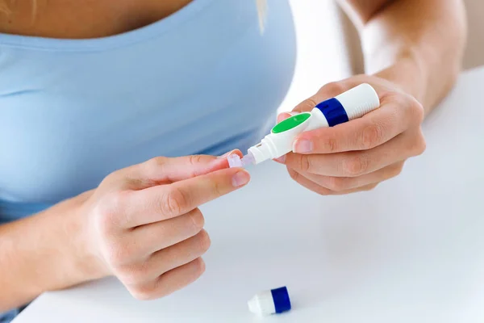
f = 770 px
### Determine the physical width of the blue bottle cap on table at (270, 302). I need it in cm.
1.4

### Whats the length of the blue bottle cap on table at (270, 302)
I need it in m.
0.025

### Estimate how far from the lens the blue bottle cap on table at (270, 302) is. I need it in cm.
45.7

